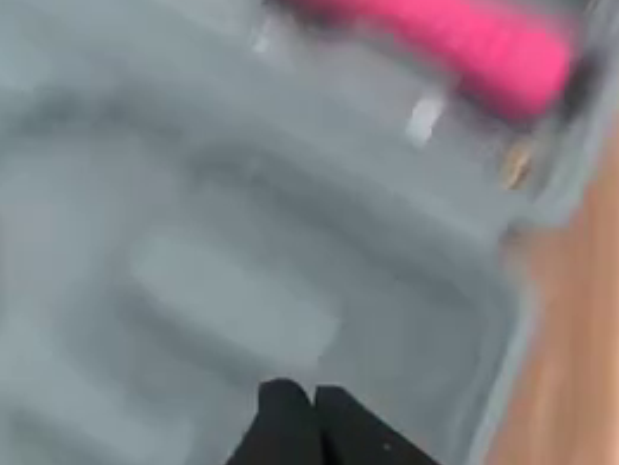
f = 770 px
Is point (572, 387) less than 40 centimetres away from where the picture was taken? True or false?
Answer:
True.
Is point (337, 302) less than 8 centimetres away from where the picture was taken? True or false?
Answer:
False.
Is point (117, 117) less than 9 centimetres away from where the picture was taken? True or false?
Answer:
False.
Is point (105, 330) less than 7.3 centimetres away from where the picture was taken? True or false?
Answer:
False.
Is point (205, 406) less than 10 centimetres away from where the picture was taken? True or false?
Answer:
False.
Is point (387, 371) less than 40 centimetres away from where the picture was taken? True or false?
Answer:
True.
